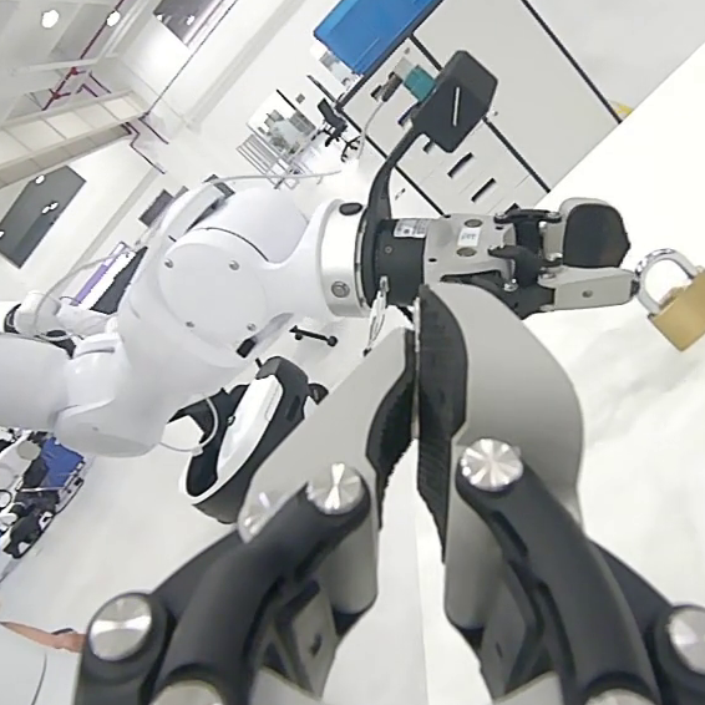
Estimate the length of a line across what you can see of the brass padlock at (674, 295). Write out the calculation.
Physical size ≈ 4.2 cm
Edge pixels: (650, 320), (701, 269)
Apparent size = √((701 - 650)² + (320 - 269)²) = 72 px
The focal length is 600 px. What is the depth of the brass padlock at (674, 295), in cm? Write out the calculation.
Distance = focal length × physical size / apparent size = 600 × 4.2 / 72 = 35.0 cm
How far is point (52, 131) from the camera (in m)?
5.606
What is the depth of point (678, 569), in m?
0.276
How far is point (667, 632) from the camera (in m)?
0.070
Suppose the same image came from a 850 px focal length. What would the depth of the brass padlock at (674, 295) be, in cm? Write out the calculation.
Distance = focal length × physical size / apparent size = 850 × 4.2 / 72 = 49.6 cm
